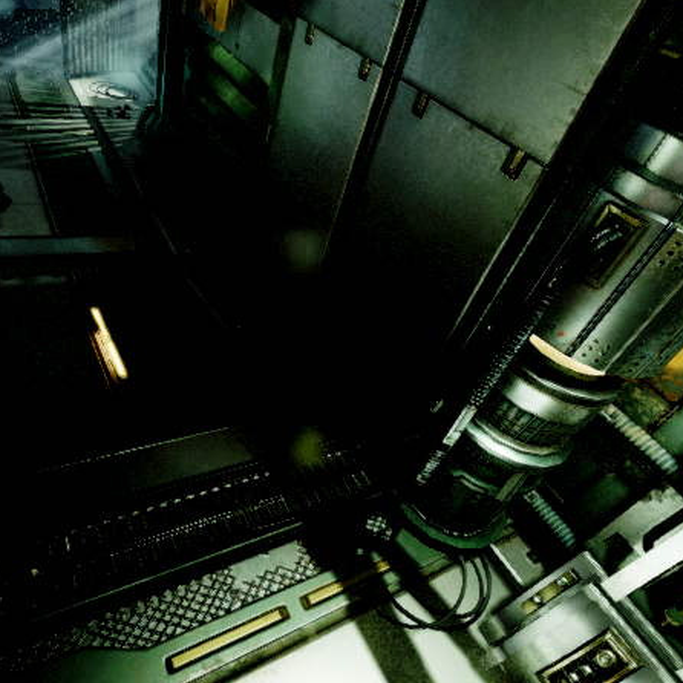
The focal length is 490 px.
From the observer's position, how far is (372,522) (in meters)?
3.28

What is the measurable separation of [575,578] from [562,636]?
0.29 m

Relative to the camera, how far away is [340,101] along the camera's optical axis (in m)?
4.61

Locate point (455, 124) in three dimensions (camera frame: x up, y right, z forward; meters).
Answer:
(1.52, 0.79, 3.60)

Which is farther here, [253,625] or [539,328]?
[253,625]

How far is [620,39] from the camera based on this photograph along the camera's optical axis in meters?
2.70

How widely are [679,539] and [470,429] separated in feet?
3.26

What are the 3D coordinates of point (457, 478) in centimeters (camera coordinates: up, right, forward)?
(-81, 67, 289)

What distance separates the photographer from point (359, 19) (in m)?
4.28

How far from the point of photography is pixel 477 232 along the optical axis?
11.7ft

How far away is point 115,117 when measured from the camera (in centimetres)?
874

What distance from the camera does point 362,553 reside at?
3.08 metres

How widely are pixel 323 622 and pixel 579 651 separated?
1.27 m

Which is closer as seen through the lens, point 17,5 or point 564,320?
point 564,320

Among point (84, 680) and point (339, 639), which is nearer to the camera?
point (84, 680)

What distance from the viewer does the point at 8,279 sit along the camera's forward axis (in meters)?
4.64

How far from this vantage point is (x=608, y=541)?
108 inches

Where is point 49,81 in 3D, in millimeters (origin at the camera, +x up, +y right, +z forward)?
(4878, -5528, 9103)

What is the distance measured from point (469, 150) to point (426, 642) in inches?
124

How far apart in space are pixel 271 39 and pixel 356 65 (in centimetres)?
165

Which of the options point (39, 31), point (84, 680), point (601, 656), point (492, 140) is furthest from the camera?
point (39, 31)

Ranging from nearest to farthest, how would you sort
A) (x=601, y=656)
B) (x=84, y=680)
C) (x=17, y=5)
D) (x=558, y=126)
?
(x=84, y=680) → (x=601, y=656) → (x=558, y=126) → (x=17, y=5)

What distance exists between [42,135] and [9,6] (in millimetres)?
8343
